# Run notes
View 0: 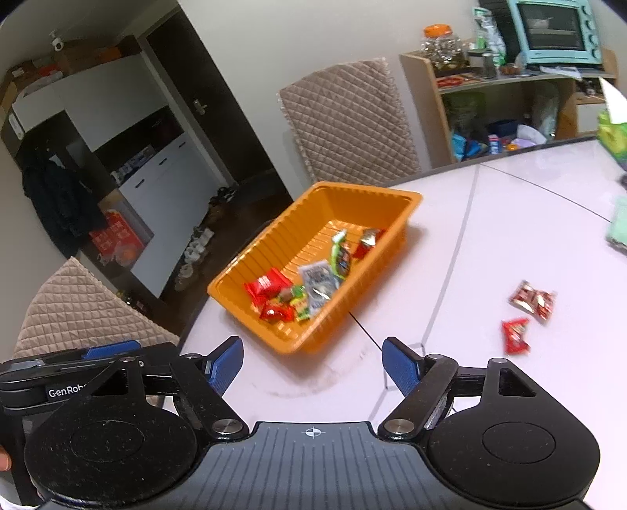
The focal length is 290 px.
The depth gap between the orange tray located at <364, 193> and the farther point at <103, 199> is 134.4 cm.
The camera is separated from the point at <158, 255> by 207.5 cm.
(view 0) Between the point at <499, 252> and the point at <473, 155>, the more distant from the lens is the point at <473, 155>.
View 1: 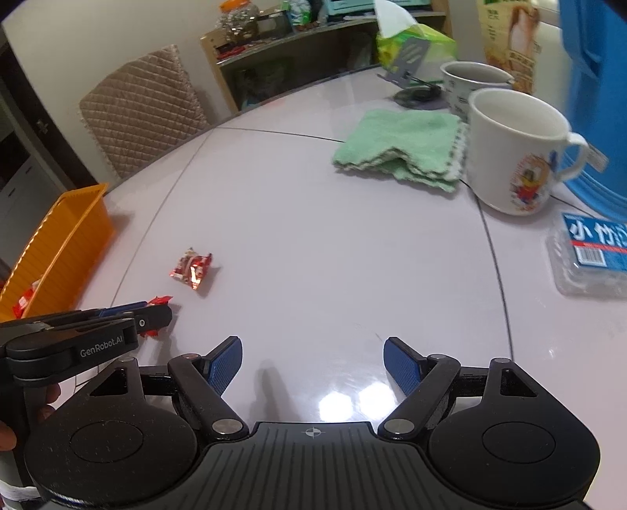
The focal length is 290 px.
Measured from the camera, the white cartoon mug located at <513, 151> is 15.0 cm away.
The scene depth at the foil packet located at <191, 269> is 23.6 cm.
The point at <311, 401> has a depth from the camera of 16.8 cm.
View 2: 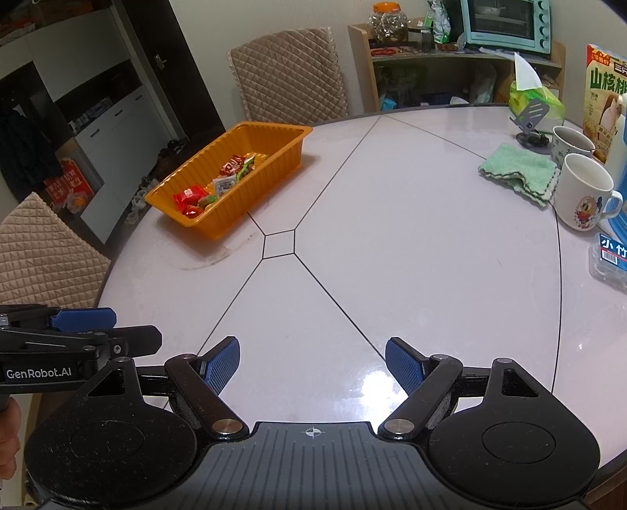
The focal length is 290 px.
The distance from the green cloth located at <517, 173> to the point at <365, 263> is 27.3 cm.
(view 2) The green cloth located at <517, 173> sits 33.5 cm from the camera.
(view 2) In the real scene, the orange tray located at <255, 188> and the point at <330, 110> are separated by 85.8 cm, point to point.
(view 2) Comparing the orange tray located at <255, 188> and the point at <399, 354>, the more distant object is the orange tray located at <255, 188>.
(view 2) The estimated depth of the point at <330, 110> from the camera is 109.5 cm.
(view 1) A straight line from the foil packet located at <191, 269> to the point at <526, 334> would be 26.2 cm long.
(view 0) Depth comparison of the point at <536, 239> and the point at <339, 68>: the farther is the point at <339, 68>.
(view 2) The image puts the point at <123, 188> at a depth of 204.5 cm.
